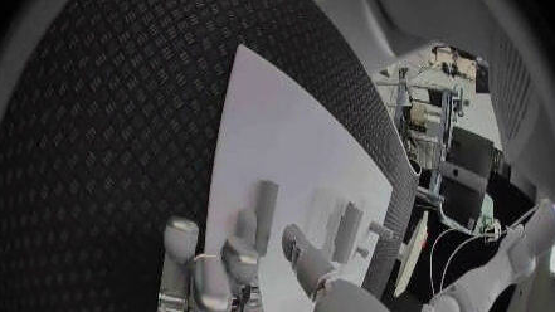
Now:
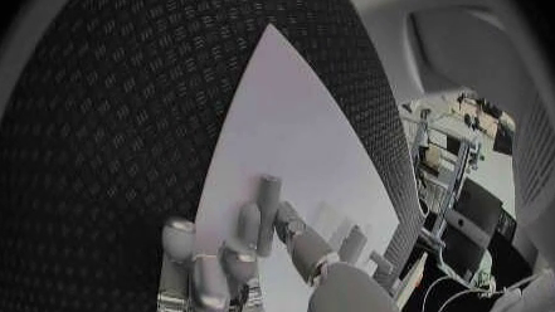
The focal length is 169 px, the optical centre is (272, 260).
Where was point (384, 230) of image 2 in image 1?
[379, 200]
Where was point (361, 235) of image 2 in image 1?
[357, 211]
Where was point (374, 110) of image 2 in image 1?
[352, 94]
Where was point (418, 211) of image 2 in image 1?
[411, 173]
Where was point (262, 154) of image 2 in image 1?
[259, 162]
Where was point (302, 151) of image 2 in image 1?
[293, 151]
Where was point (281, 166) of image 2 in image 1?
[276, 169]
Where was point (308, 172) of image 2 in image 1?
[301, 167]
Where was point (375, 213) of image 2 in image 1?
[368, 186]
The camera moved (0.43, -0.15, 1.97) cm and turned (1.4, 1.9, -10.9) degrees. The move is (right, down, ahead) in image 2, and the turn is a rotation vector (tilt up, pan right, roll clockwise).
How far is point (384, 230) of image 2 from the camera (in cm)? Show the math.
Match in image 1: (379, 200)
Lens distortion: too large to triangulate
Depth ≈ 29.0 cm
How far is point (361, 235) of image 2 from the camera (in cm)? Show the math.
Match in image 1: (357, 211)
Lens distortion: too large to triangulate
Depth ≈ 17.7 cm
